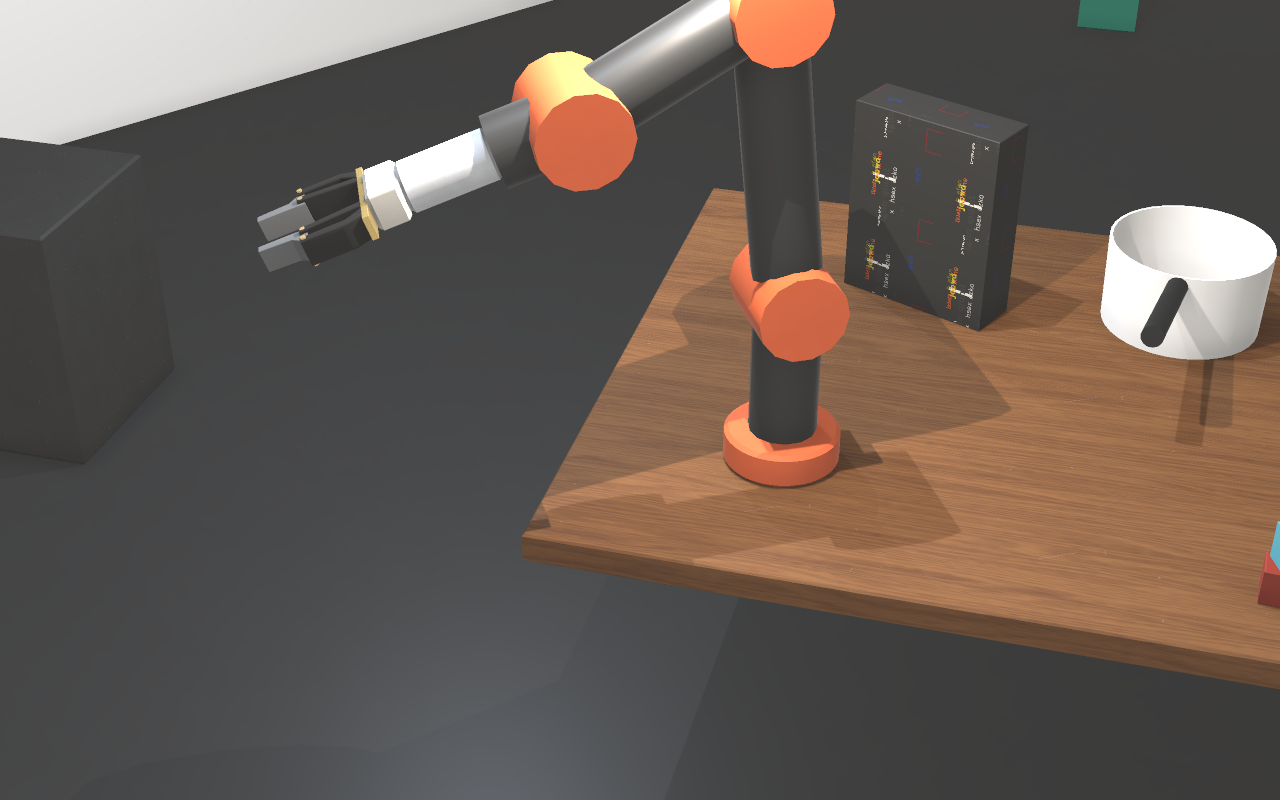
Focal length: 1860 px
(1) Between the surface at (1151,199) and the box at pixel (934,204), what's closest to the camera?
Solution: The box at pixel (934,204), by the look of it.
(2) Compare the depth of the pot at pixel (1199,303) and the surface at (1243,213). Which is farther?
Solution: It's the surface at (1243,213).
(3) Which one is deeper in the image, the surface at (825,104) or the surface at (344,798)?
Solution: I'd go with the surface at (825,104).
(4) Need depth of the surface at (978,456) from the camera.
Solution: Approximately 1.78 meters.
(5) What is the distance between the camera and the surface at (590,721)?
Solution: The depth is 2.39 meters.
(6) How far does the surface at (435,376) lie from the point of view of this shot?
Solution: Roughly 3.10 meters from the viewpoint.
